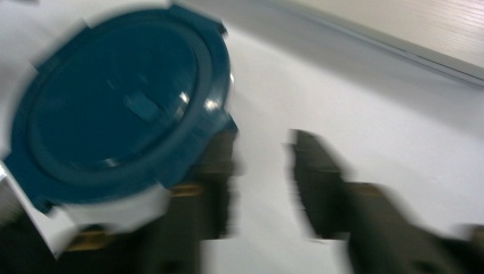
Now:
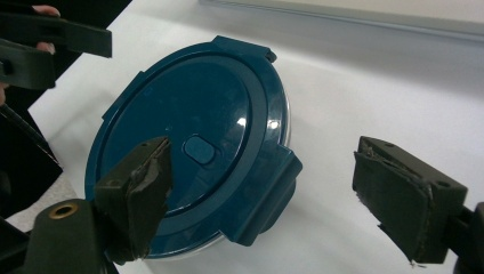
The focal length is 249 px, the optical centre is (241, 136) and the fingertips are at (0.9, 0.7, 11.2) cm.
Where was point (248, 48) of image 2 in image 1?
[202, 18]
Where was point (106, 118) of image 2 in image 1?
[42, 71]
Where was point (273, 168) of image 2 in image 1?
[212, 130]
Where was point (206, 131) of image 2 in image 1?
[150, 90]
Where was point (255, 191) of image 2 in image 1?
[193, 149]
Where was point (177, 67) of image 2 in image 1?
[127, 27]
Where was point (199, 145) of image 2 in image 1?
[142, 101]
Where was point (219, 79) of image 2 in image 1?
[170, 44]
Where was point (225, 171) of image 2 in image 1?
[166, 129]
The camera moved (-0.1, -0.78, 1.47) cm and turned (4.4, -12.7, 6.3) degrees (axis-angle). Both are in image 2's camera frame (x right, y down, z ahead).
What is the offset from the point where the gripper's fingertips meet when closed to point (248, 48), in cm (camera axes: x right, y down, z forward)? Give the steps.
In image 1: (202, 18)
Lens distortion: small
Corrected for the turn = (202, 18) rotated by (-4.4, 12.7, -6.3) degrees = (247, 44)
Shift in y = 44 - 48 = -4 px, too small to triangulate
Depth ≈ 16.1 cm
Right of the camera = (x - centre x) * depth / focal length = (248 - 241) * 16.1 / 249 = 0.5 cm
Down from the camera = (y - centre y) * depth / focal length = (48 - 136) * 16.1 / 249 = -5.7 cm
Offset = (right, down, depth) - fingertips = (0.5, -5.7, 16.1) - (0.9, 0.7, 11.2) = (-0.4, -6.4, 4.9) cm
Would closing now pinch that exact spot? no
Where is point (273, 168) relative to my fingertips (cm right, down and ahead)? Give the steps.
In image 1: (212, 130)
Lens distortion: small
Corrected for the turn = (212, 130) rotated by (-4.4, 12.7, -6.3) degrees = (268, 149)
Shift in y = 149 - 168 = -19 px
Pixels from centre = 149 - 136 = 13 px
Depth = (focal length * move down - pixels from centre * move ahead) / shift = (249 * (-0.78) - 13 * 1.47) / (-19) = (-194.22 - 19.11) / (-19) = -213.33 / (-19) = 11.2 cm
Right of the camera = (x - centre x) * depth / focal length = (273 - 241) * 11.2 / 249 = 1.4 cm
Down from the camera = (y - centre y) * depth / focal length = (168 - 136) * 11.2 / 249 = 1.4 cm
Offset = (right, down, depth) - fingertips = (1.4, 1.4, 11.2) - (0.9, 0.7, 11.2) = (0.5, 0.7, 0.0) cm
Would closing now pinch that exact spot? yes
